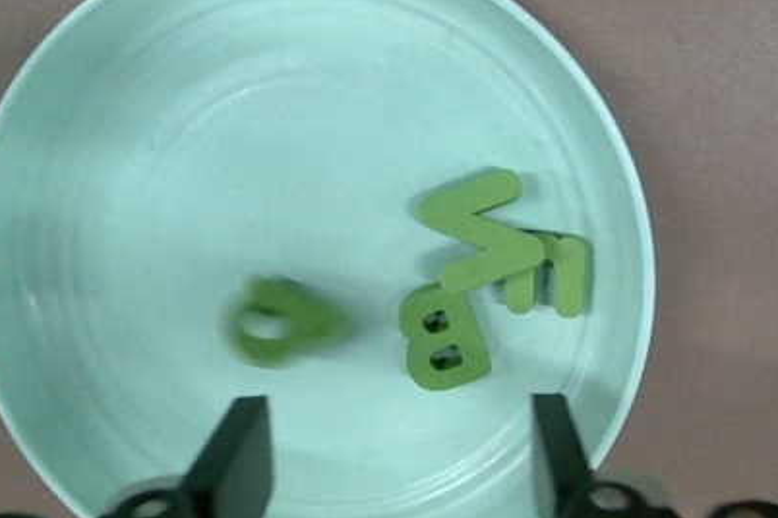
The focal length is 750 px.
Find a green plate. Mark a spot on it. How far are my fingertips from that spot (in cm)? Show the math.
Where the fingertips would meet: at (400, 426), depth ≈ 16.4 cm
Green plate: at (215, 74), depth ≈ 22.9 cm
Forward = object depth - fingertip depth = 22.9 - 16.4 = 6.5 cm
Right of the fingertips ≈ -6.1 cm
Down from the fingertips ≈ -8.4 cm
Straight-line distance = √(forward² + right² + down²) = √(6.5² + (-6.1)² + (-8.4)²) = 12.2 cm
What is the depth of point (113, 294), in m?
0.239
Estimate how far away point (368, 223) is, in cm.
23.4
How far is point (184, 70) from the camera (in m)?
0.227
